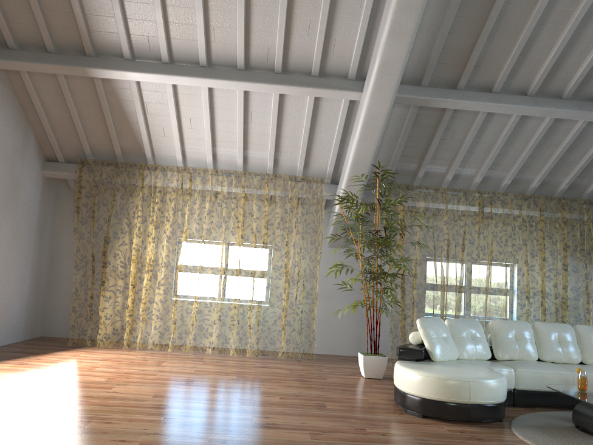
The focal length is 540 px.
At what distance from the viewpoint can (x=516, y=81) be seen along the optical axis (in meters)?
6.30

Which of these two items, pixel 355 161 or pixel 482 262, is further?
pixel 482 262

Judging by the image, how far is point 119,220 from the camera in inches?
642

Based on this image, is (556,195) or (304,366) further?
(556,195)

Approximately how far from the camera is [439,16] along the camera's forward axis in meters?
5.60

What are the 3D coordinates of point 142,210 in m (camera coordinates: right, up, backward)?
(-4.52, 0.37, -15.80)

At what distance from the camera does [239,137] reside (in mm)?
7153

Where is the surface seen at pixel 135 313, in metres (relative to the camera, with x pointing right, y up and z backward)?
(-4.68, -2.65, -15.60)

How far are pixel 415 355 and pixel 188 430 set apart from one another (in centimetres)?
226

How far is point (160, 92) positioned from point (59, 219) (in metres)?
2.99

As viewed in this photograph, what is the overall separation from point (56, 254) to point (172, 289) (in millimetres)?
7329

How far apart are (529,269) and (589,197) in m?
4.83

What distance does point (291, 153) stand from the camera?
749 cm

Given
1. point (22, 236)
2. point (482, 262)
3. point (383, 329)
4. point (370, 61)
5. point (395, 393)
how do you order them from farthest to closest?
point (482, 262)
point (383, 329)
point (22, 236)
point (370, 61)
point (395, 393)

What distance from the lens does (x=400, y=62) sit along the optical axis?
540 centimetres

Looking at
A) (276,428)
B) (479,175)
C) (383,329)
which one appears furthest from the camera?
(383,329)

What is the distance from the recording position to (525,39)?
18.8 feet

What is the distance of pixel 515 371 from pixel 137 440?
3.62 meters

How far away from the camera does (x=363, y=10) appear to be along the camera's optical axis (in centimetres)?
552

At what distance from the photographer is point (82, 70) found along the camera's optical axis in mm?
6005

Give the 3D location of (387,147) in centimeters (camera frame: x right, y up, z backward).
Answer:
(123, 102, -732)

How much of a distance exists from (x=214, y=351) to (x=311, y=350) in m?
2.62

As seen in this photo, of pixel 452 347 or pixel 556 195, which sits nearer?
pixel 452 347
